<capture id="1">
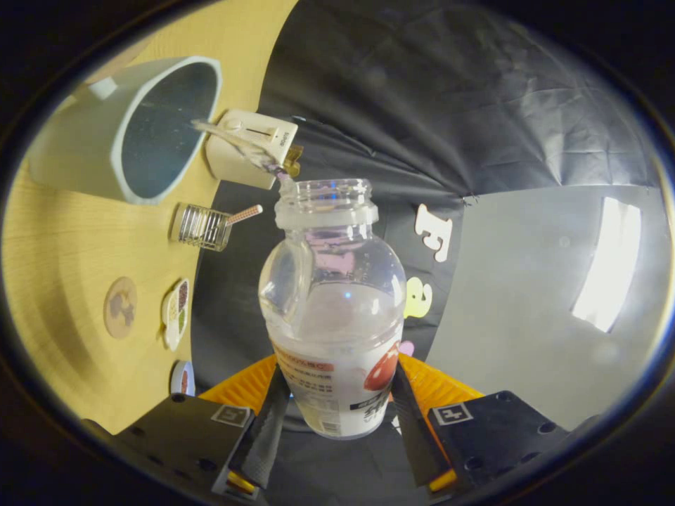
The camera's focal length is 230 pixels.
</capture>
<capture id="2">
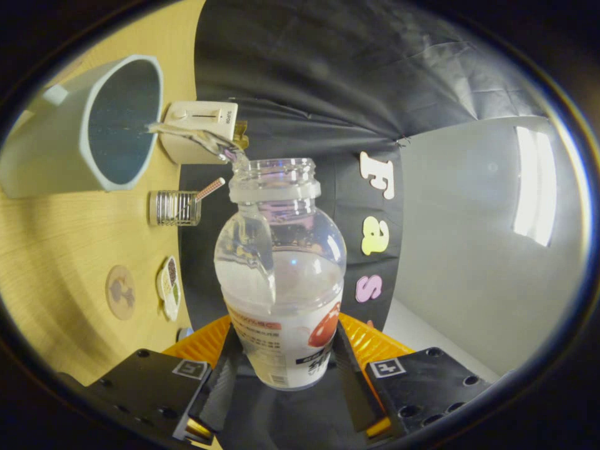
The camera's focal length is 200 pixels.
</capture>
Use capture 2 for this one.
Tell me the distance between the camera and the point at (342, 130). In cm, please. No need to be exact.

about 104 cm

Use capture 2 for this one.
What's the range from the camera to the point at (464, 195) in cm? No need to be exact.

about 113 cm

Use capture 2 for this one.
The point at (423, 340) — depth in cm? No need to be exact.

about 124 cm

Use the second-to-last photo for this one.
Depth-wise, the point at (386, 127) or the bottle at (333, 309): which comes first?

the bottle at (333, 309)

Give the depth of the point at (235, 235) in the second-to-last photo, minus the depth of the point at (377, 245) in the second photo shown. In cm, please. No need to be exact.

-47 cm

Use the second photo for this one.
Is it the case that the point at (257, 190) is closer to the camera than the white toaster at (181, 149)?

yes

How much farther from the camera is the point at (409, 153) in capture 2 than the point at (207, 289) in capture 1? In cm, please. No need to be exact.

75 cm

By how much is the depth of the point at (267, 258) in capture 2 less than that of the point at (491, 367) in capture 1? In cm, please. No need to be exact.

107 cm

